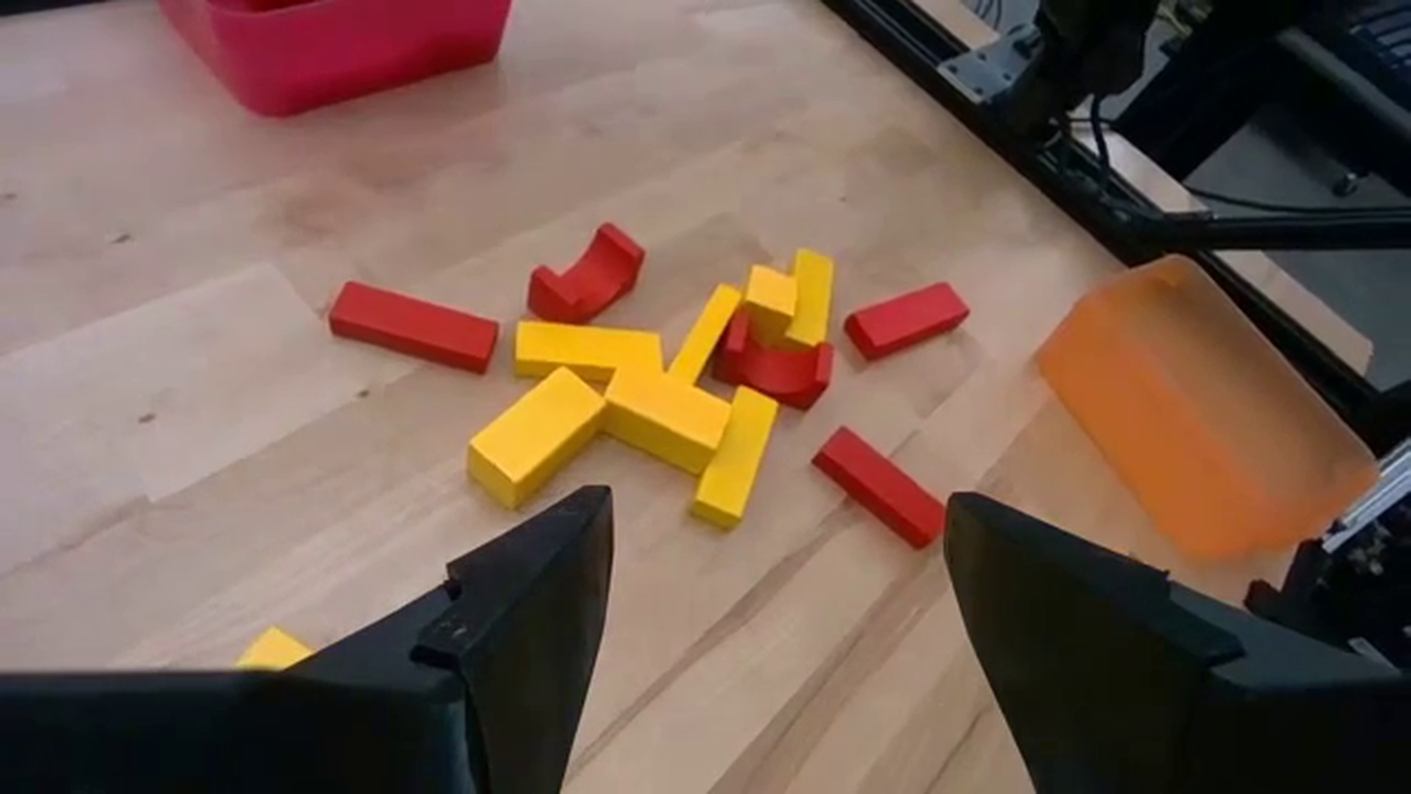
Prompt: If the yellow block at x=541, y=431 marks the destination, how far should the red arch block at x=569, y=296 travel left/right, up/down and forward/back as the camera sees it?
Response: left by 0.2 cm, then down by 6.9 cm, then back by 5.4 cm

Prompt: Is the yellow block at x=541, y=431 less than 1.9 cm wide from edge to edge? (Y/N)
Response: N

